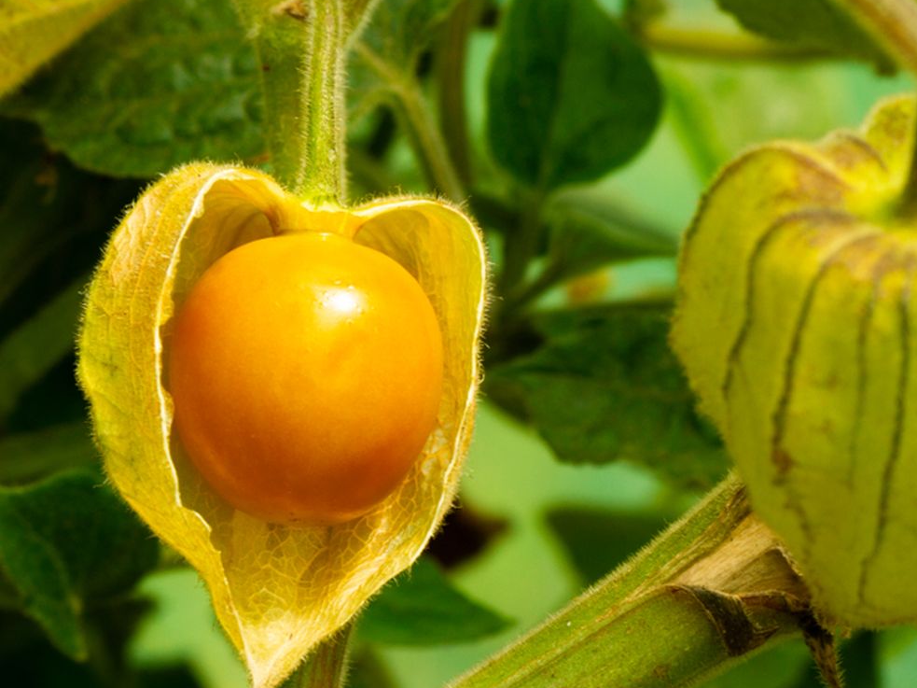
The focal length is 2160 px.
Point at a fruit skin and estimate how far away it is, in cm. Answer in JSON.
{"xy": [304, 376], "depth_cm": 14.4}
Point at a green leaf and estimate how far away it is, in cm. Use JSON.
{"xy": [611, 394], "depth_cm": 19.3}
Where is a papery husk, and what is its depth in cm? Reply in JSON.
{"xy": [141, 411], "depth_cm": 14.4}
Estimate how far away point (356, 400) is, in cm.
14.4
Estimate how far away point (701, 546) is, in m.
0.148
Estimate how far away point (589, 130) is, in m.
0.208
